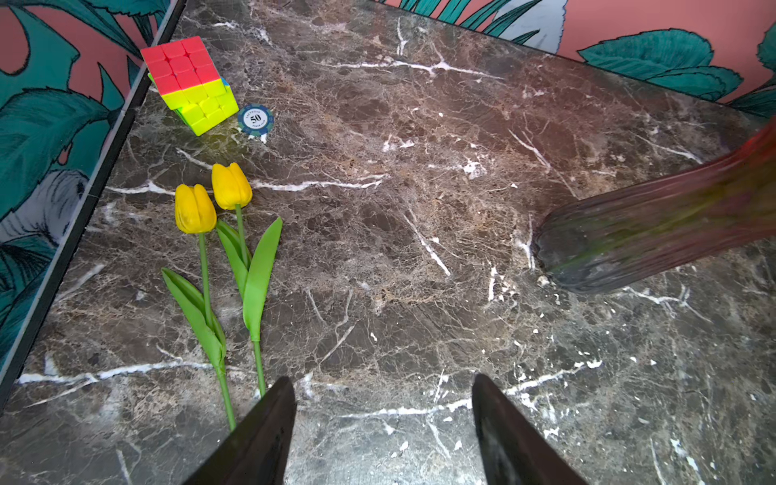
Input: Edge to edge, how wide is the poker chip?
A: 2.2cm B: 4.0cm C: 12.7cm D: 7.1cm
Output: B
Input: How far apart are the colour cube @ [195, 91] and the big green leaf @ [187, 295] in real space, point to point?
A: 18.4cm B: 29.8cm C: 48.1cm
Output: A
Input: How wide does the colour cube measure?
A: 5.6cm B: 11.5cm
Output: A
